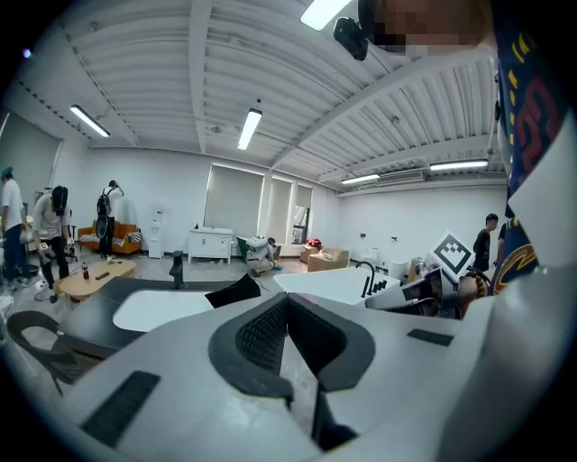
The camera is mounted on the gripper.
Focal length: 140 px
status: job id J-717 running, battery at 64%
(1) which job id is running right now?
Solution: the running job is J-717.
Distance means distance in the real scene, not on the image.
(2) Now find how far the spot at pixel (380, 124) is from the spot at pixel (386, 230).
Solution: 3.31 m
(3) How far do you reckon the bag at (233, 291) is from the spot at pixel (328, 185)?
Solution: 5.09 m
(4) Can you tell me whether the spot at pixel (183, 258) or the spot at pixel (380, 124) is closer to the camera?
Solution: the spot at pixel (380, 124)
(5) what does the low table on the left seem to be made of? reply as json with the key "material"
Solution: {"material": "wood"}
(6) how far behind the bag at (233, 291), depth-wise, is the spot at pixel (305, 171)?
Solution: 3.80 m
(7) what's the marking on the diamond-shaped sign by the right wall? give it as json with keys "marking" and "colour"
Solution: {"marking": "small diamond shapes", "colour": "white"}
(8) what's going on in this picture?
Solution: it's a fisheye view past a gripper's black jaws into a bright white room with tables, furniture and several people standing or bending around.
